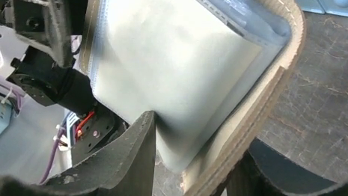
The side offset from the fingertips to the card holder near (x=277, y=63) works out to 3 centimeters right.
